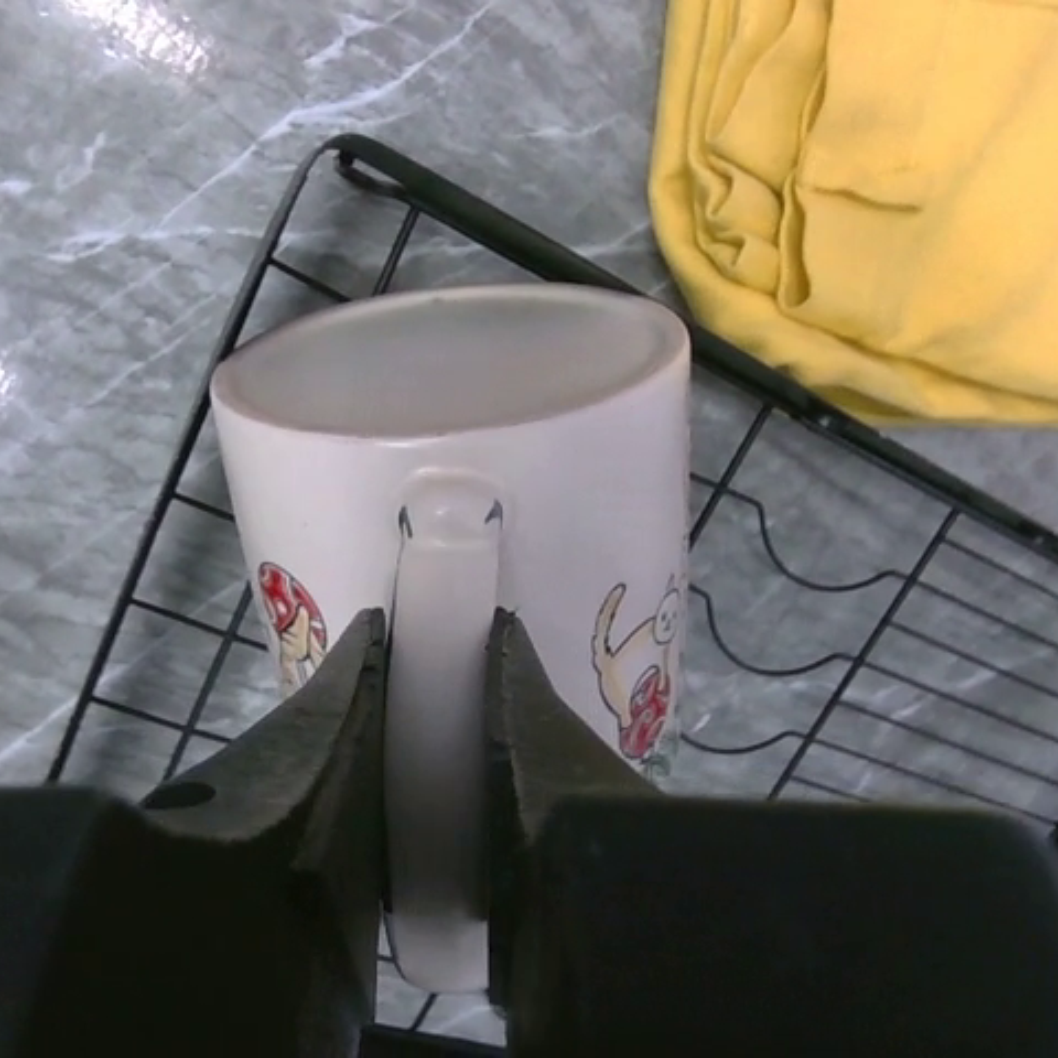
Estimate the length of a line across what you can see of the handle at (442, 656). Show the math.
True size: about 7.9 cm
Opposite edges: (431, 990), (449, 473)
Size in pixels = sqrt((449 - 431)^2 + (990 - 473)^2) = 517 px
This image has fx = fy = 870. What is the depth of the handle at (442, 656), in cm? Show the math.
Distance = focal length * true size / size in pixels = 870 * 7.9 / 517 = 13.3 cm
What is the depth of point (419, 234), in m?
0.258
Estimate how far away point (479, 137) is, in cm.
25.4
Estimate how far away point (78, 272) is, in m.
0.244
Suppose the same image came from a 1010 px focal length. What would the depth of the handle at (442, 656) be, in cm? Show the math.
Distance = focal length * true size / size in pixels = 1010 * 7.9 / 517 = 15.4 cm
